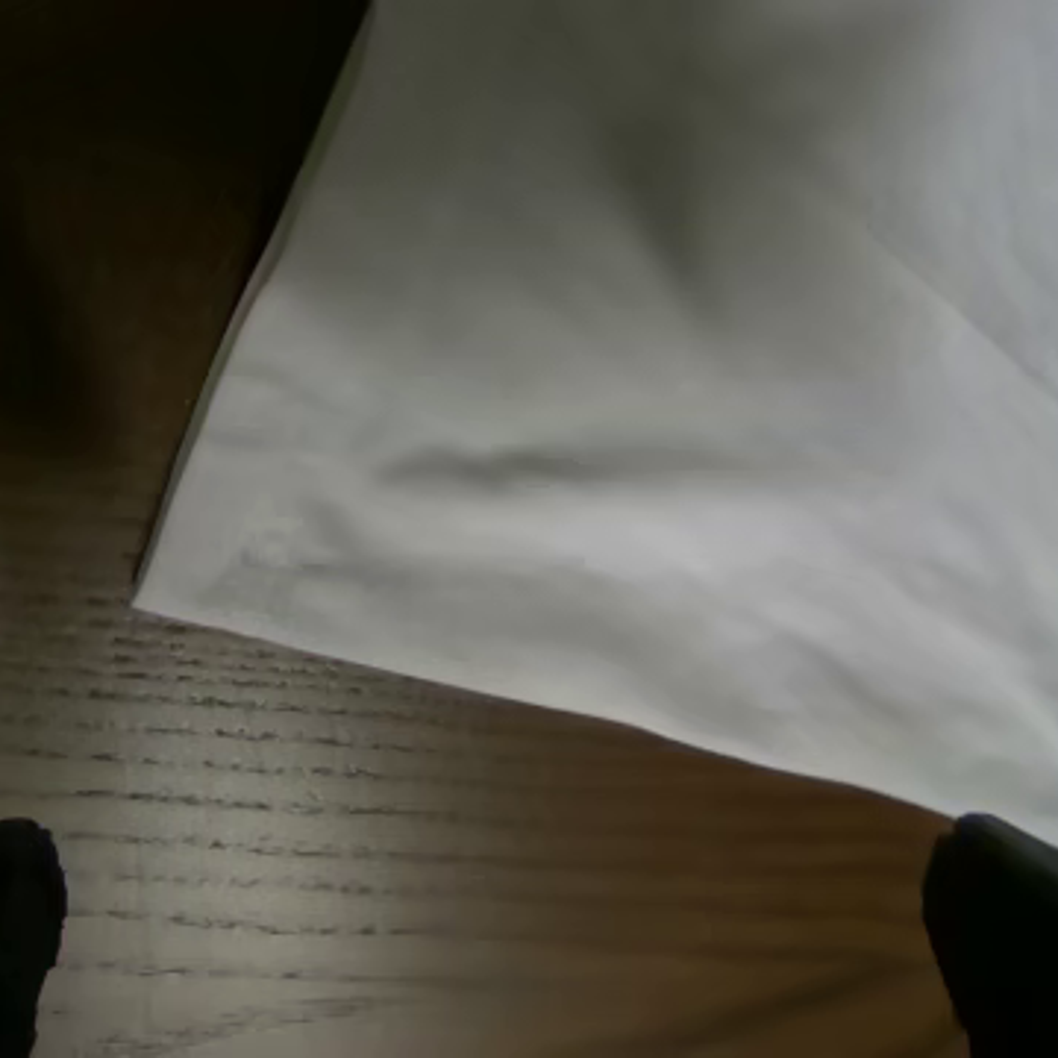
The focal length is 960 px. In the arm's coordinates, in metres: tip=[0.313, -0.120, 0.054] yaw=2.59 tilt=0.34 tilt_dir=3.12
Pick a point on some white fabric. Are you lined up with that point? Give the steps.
White fabric: at (821, 421)
Going straight down, the gripper lands at: (373, 631)
Error right in the image ≈ 0.079 m
Error up in the image ≈ 0.031 m
Image right, in the arm's axes = (cos(yaw), sin(yaw)) = (cos(2.59), sin(2.59)) = (-0.852, 0.524)
Image up, in the arm's axes = (-sin(yaw), cos(yaw)) = (-0.524, -0.852)
Move = error right * image right + error up * image up = 0.079 * (-0.852, 0.524) + 0.031 * (-0.524, -0.852) = (-0.084, 0.015) m
New position = tip + move = (0.313, -0.120) + (-0.084, 0.015) = (0.229, -0.105) m
Length of the move = sqrt((-0.084)^2 + 0.015^2) = 0.085 m
Lined up (within 0.02 m)? 0.085 >= 0.02, so no
